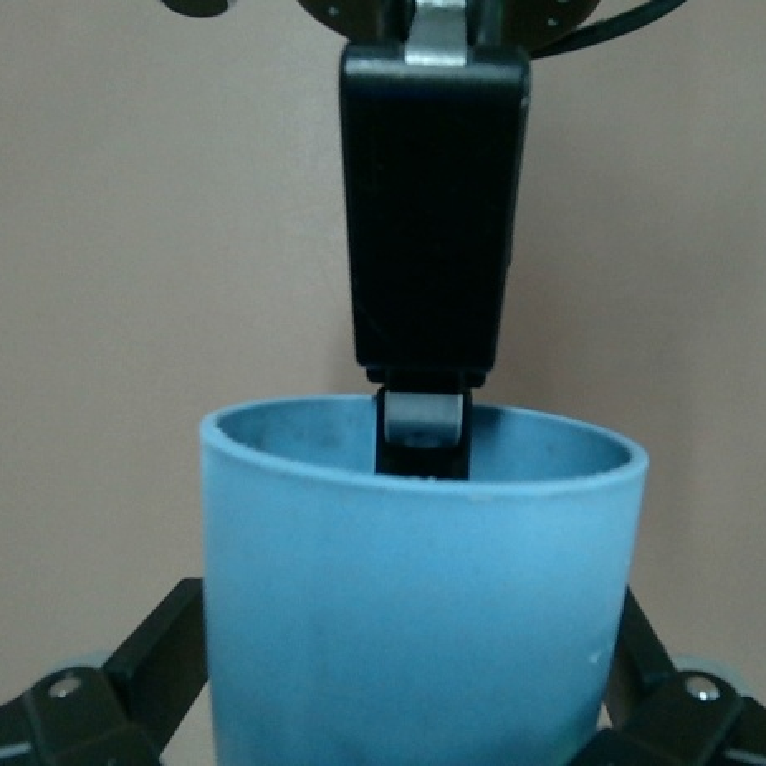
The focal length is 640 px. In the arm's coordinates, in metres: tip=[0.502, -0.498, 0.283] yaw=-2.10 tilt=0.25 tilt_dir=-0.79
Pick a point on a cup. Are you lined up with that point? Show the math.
Cup: at (399, 621)
Going straight down, the gripper lands at: (403, 618)
Error right in the image ≈ -0.001 m
Error up in the image ≈ 0.012 m
Image right, in the arm's axes = (cos(yaw), sin(yaw)) = (cos(-2.10), sin(-2.10)) = (-0.505, -0.863)
Image up, in the arm's axes = (-sin(yaw), cos(yaw)) = (0.863, -0.505)
Move = error right × image right + error up × image up = -0.001 × (-0.505, -0.863) + 0.012 × (0.863, -0.505) = (0.011, -0.005) m
New position = tip + move = (0.502, -0.498) + (0.011, -0.005) = (0.513, -0.503) m
Length of the move = √(0.011² + (-0.005)²) = 0.012 m
Lined up (within 0.02 m)? 0.012 < 0.02, so yes
